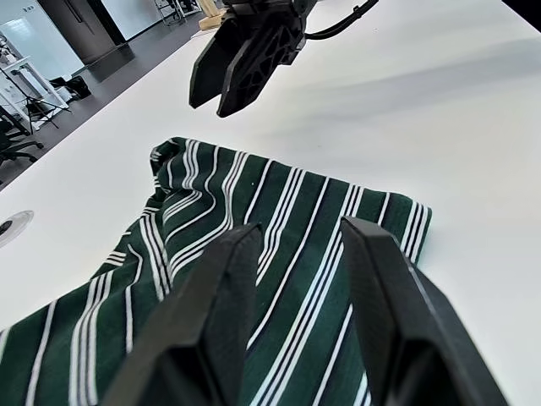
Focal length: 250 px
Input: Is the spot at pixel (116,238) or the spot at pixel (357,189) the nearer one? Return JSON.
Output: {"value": "spot at pixel (357,189)"}
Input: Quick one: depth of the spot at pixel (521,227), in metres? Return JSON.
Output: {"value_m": 0.162}
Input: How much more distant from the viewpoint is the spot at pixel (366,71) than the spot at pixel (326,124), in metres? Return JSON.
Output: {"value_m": 0.050}
